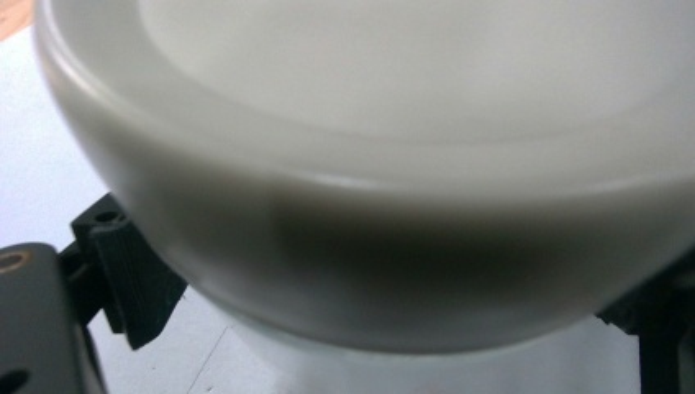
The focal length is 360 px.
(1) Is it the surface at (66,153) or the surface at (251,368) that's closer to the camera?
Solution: surface at (251,368)
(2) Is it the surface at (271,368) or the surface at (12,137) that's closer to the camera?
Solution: surface at (271,368)
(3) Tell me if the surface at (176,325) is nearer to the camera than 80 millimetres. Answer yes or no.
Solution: no
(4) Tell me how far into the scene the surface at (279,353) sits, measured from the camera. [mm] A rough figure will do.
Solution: 177
